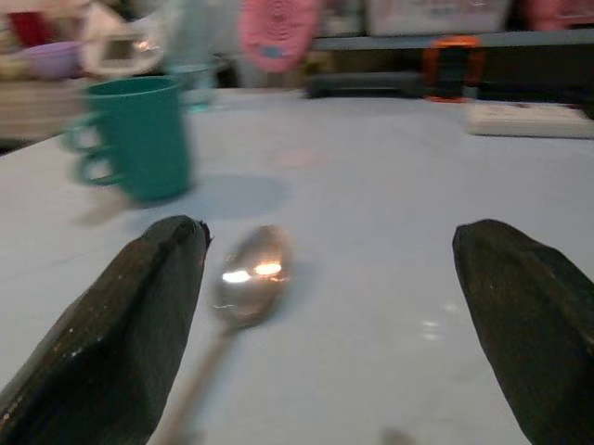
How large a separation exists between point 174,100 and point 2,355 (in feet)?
0.657

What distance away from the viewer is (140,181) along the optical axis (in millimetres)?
305

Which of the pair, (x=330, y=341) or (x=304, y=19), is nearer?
(x=330, y=341)

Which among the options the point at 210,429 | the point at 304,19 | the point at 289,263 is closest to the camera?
the point at 210,429

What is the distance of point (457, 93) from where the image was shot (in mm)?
556

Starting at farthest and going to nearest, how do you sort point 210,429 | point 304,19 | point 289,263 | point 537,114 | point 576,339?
point 304,19, point 537,114, point 289,263, point 210,429, point 576,339

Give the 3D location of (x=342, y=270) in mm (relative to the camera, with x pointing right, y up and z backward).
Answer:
(29, -35, -237)

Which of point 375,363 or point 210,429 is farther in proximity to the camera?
point 375,363

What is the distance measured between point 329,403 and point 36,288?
19.7 centimetres

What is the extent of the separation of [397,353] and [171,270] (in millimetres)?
140

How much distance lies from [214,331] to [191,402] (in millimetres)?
41

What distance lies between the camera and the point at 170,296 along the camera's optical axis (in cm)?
7.4

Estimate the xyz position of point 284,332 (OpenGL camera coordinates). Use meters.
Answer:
(-0.006, -0.061, -0.195)

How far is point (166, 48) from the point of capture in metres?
0.565

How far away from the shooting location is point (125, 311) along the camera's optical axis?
60mm

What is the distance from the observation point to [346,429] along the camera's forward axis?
0.149 metres

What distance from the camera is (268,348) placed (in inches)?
7.32

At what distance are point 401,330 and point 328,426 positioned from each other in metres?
0.064

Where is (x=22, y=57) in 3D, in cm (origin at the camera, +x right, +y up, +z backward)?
(-71.3, 41.0, -97.6)

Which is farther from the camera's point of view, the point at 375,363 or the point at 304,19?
the point at 304,19

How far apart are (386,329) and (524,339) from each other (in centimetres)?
12.8

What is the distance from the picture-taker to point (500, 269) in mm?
79

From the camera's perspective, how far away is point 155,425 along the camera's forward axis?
0.071m
